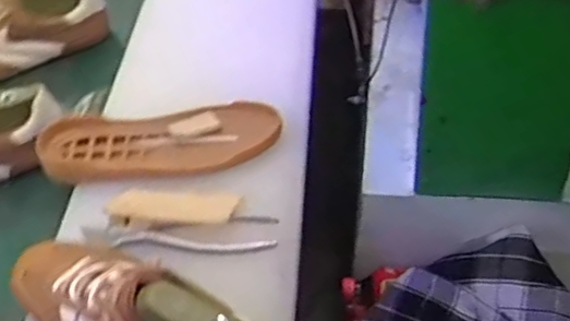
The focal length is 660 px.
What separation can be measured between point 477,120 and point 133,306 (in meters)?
0.390

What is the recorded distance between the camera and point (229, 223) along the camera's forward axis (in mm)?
649

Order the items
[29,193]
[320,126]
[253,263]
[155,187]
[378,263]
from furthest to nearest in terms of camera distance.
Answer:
[320,126], [378,263], [29,193], [155,187], [253,263]

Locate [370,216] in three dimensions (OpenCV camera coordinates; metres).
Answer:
(0.109, 0.072, 0.836)

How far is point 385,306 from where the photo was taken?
804mm

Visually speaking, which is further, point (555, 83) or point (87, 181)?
point (87, 181)

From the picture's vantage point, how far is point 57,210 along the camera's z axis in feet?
2.461

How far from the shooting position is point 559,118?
67.1 centimetres

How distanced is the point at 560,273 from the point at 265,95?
1.498 ft

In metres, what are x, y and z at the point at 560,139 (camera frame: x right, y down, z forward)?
(0.293, -0.023, 0.694)

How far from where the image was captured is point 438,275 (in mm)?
795

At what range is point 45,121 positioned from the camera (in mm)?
786

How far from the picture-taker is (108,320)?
0.501 metres

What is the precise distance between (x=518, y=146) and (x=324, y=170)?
850 mm

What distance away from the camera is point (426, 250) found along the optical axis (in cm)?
83.0

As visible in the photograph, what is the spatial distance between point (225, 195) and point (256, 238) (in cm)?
6.9

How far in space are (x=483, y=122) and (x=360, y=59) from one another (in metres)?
0.495

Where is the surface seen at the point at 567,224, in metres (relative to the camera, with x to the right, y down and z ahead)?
(0.336, 0.076, 0.775)

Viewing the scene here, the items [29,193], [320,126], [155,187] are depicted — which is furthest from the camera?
[320,126]

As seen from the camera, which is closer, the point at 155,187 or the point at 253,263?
the point at 253,263

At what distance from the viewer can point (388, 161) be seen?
2.681ft

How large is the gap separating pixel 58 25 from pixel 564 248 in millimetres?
744

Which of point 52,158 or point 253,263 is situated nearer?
point 253,263
